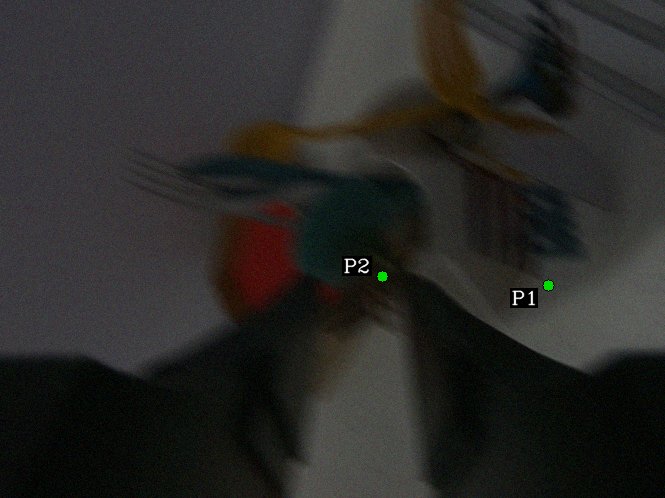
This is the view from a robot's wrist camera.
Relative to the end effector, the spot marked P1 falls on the right.
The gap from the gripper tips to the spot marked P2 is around 3.5 centimetres.
